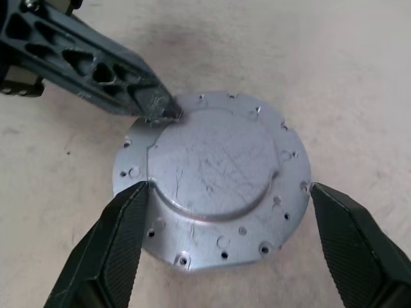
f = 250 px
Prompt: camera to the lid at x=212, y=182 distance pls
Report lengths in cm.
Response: 10.1 cm, roughly.

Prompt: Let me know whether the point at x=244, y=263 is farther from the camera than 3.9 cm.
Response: yes

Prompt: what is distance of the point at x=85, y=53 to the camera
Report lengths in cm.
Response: Close to 9.9 cm.

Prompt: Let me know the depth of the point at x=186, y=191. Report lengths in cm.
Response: I'd estimate 10.0 cm.

